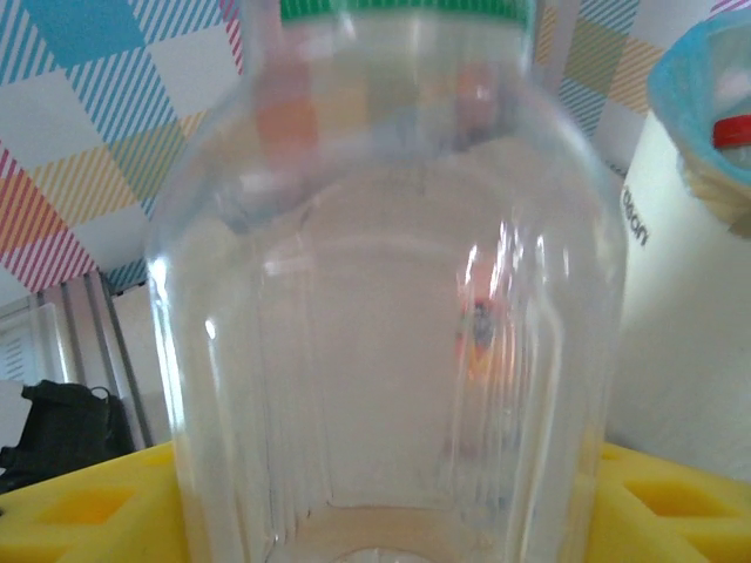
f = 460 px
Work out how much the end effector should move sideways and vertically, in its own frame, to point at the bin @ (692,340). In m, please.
Right 0.190 metres and down 0.079 metres
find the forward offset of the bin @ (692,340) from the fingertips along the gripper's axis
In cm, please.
16.3 centimetres
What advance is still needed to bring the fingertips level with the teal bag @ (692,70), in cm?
23.4 centimetres
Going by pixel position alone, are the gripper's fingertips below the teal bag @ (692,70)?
Yes
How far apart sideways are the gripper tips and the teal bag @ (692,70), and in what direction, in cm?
Right 19.0 centimetres
